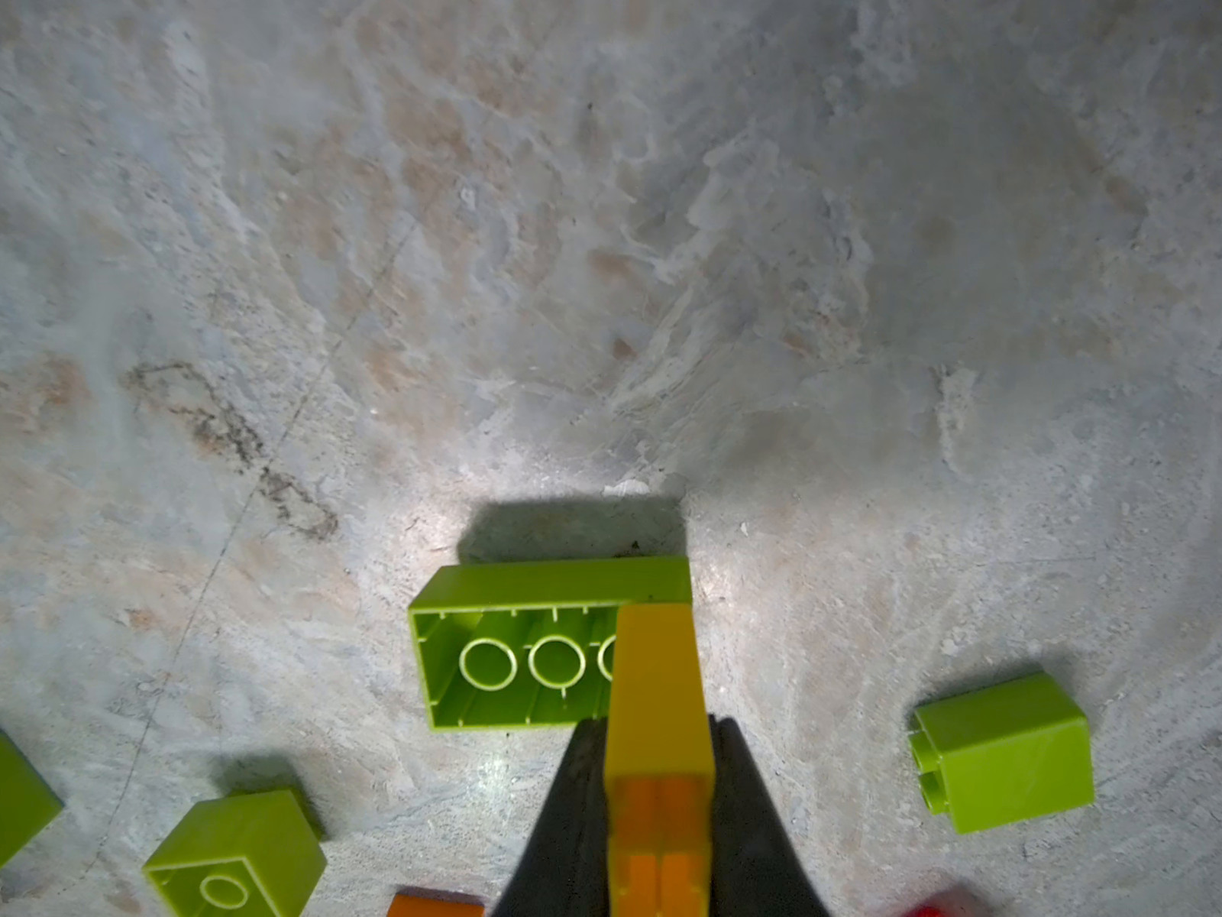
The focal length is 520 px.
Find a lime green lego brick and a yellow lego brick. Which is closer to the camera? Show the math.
Lime green lego brick: pixel (999, 743), depth ≈ 13.9 cm
Yellow lego brick: pixel (658, 743), depth ≈ 7.4 cm
Depths: 7.4 < 13.9
Answer: yellow lego brick
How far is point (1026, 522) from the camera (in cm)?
13.5
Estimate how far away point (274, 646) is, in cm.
14.4
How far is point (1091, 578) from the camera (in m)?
0.142
